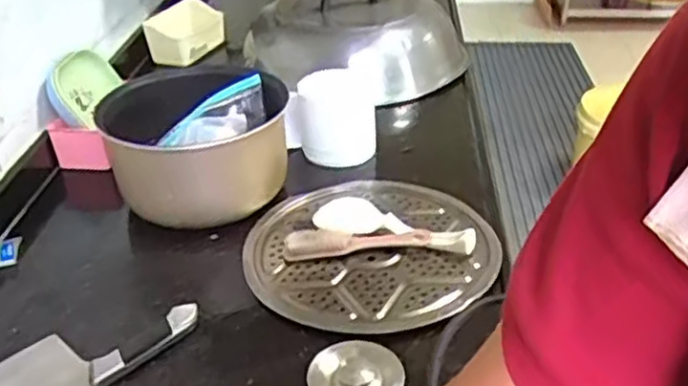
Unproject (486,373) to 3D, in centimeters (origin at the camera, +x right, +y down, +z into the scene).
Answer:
(6.2, 7.8, 31.1)

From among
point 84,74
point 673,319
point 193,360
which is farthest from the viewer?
point 84,74

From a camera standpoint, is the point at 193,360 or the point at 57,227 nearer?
the point at 193,360

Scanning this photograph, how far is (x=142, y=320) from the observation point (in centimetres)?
72.9

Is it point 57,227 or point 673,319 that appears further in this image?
point 57,227

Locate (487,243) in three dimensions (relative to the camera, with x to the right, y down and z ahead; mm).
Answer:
(159, 56, 798)

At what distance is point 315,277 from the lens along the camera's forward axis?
77.9cm

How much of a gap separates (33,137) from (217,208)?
314 mm

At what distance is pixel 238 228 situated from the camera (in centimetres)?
86.8

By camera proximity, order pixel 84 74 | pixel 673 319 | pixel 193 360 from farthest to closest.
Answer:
1. pixel 84 74
2. pixel 193 360
3. pixel 673 319

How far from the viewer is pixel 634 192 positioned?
0.244 meters

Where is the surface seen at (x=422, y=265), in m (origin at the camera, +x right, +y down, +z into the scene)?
(0.086, 0.079, 0.788)

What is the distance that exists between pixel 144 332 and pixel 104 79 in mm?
538

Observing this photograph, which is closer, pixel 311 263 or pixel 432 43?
pixel 311 263

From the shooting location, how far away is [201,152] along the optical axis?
0.787 meters

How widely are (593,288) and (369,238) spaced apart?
0.574 m

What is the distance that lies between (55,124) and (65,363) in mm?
431

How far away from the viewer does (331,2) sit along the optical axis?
1309 millimetres

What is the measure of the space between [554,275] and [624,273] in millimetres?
28

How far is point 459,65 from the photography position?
4.144ft

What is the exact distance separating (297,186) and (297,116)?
102 millimetres

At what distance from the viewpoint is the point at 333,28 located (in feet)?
4.186

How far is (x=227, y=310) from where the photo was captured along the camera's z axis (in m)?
0.748
